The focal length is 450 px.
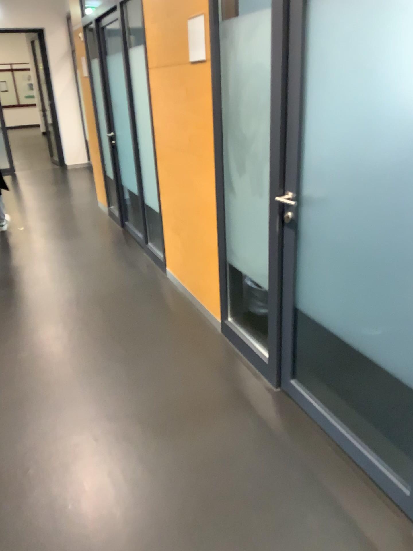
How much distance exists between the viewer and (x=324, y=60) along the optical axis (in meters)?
1.60

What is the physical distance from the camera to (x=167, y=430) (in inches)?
82.3

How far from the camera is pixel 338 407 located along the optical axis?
2.15 meters

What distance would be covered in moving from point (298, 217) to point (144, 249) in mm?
2547

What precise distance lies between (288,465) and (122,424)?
2.58 ft

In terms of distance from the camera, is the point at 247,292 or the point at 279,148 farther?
the point at 247,292

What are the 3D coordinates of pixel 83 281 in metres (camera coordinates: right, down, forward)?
(-1.00, 0.10, 3.71)

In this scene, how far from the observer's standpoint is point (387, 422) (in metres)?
2.07

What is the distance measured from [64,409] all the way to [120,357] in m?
0.49

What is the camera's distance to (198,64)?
97.8 inches

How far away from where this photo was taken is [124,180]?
188 inches

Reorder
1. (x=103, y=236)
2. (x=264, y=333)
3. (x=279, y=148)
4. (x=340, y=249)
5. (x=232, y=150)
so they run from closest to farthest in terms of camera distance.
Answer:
(x=340, y=249)
(x=279, y=148)
(x=232, y=150)
(x=264, y=333)
(x=103, y=236)

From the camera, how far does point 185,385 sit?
240 cm

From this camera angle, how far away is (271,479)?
1.80 metres

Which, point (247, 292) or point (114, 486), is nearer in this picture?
point (114, 486)

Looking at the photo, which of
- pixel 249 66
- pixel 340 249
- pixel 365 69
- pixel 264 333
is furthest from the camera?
pixel 264 333

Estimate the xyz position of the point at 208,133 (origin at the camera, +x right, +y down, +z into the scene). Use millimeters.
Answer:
(17, -753, 2514)

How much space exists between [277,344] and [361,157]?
105cm

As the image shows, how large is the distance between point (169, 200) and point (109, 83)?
1.99 metres

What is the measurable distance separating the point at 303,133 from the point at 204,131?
36.2 inches

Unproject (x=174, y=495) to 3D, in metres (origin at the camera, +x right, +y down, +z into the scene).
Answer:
(-0.12, 0.87, 1.76)

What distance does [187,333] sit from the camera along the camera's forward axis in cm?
289

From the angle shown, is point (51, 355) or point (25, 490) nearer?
point (25, 490)
